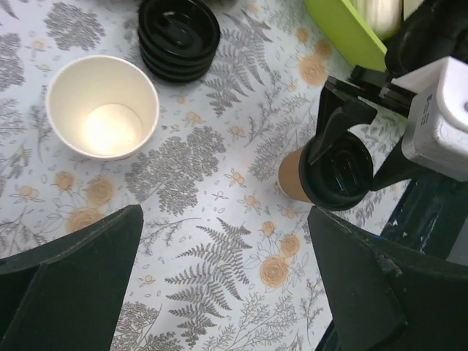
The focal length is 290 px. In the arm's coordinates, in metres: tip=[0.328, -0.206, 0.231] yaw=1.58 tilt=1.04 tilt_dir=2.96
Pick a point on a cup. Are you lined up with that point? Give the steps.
Cup: pixel (103, 102)
Going straight down, the gripper lands at: (177, 214)
Error right in the picture ≈ -0.087 m
Error up in the picture ≈ 0.120 m
Picture right, in the arm's axes = (cos(yaw), sin(yaw)) = (cos(1.58), sin(1.58)) = (-0.009, 1.000)
Picture up, in the arm's axes = (-sin(yaw), cos(yaw)) = (-1.000, -0.009)
Move = error right · picture right + error up · picture up = -0.087 · (-0.009, 1.000) + 0.120 · (-1.000, -0.009) = (-0.119, -0.088) m
Goal = tip + move = (0.328, -0.206) + (-0.119, -0.088) = (0.209, -0.294) m
Length of the move = √((-0.119)² + (-0.088)²) = 0.148 m
Lined up (within 0.02 m)? 0.148 ≥ 0.02, so no
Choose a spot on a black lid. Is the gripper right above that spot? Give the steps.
Black lid: pixel (337, 180)
Going straight down, the gripper lands at: (177, 214)
Error right in the picture ≈ 0.151 m
Error up in the picture ≈ 0.035 m
Picture right, in the arm's axes = (cos(yaw), sin(yaw)) = (cos(1.58), sin(1.58)) = (-0.009, 1.000)
Picture up, in the arm's axes = (-sin(yaw), cos(yaw)) = (-1.000, -0.009)
Move = error right · picture right + error up · picture up = 0.151 · (-0.009, 1.000) + 0.035 · (-1.000, -0.009) = (-0.036, 0.151) m
Goal = tip + move = (0.328, -0.206) + (-0.036, 0.151) = (0.292, -0.055) m
Length of the move = √((-0.036)² + 0.151²) = 0.155 m
Lined up (within 0.02 m)? 0.155 ≥ 0.02, so no
